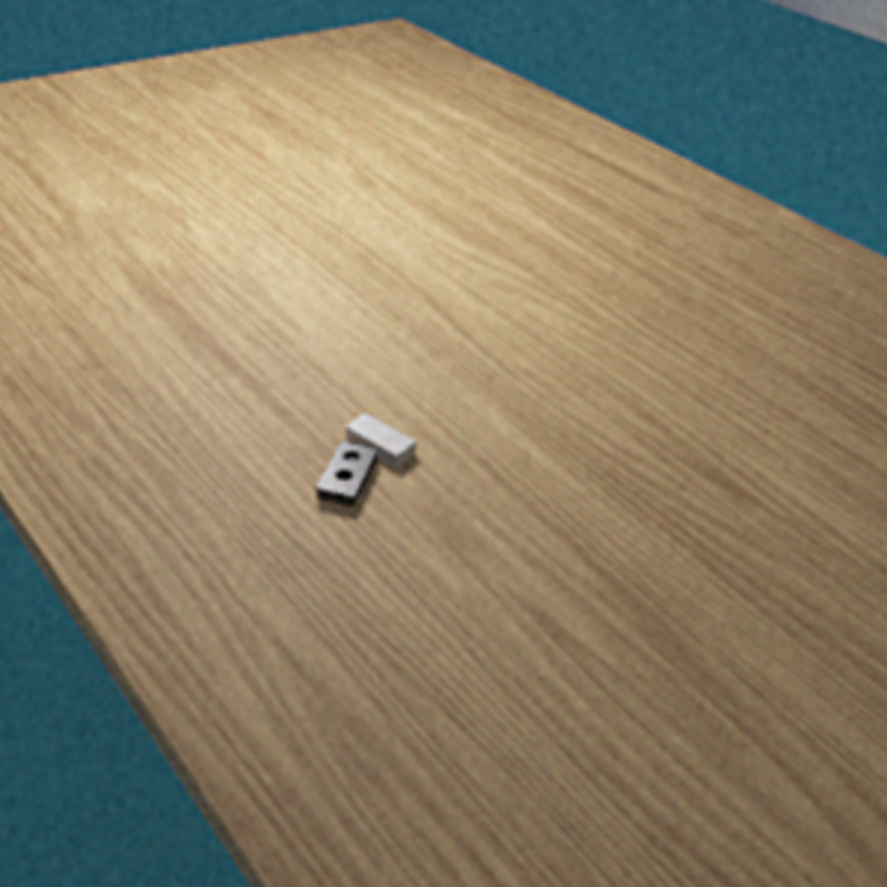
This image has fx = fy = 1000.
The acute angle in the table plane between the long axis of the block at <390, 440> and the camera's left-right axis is 38 degrees.
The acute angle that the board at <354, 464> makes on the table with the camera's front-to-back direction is 11 degrees.
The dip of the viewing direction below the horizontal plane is 38 degrees.
